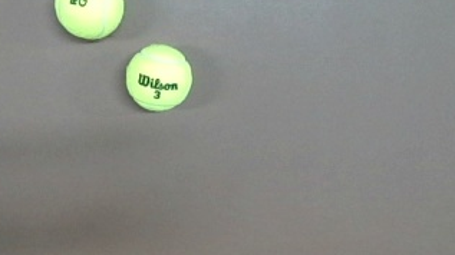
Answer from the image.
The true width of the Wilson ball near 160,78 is 6.8 cm.
